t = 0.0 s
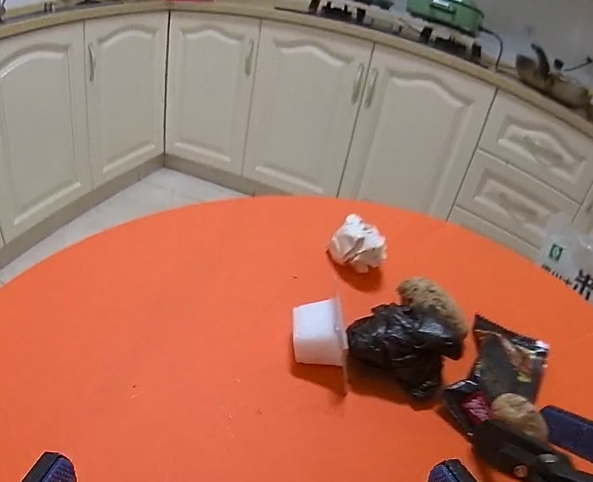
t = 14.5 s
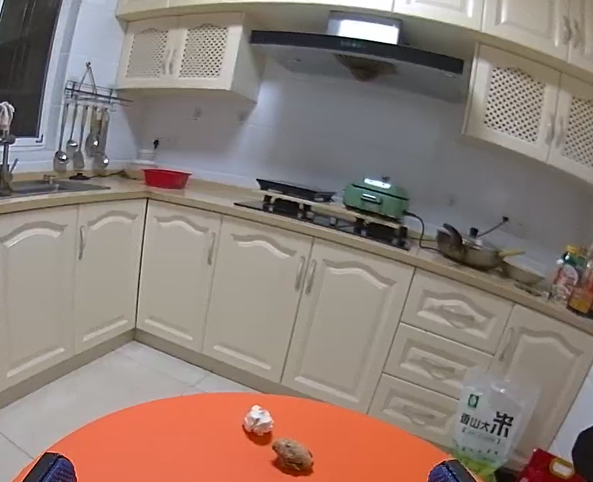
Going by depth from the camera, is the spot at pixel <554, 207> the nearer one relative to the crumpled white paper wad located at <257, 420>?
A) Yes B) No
B) No
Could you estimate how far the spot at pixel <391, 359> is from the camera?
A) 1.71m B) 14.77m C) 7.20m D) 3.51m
A) 1.71m
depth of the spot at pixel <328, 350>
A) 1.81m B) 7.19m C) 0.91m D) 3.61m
A) 1.81m
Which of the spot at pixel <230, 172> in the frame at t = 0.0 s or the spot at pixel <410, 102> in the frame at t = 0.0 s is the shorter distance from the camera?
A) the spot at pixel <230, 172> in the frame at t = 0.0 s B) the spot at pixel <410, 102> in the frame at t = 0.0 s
B) the spot at pixel <410, 102> in the frame at t = 0.0 s
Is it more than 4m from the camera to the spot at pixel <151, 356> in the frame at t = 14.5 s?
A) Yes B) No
B) No
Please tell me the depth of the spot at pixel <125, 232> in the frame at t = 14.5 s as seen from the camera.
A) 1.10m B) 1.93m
B) 1.93m
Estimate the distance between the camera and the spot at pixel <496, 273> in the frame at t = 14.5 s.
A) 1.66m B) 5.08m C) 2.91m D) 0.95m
A) 1.66m
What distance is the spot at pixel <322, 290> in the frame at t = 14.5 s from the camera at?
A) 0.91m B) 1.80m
B) 1.80m
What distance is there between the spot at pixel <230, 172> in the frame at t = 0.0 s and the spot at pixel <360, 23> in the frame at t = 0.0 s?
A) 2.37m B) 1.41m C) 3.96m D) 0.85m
D) 0.85m
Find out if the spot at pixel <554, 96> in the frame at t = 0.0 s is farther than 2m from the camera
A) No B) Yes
A) No
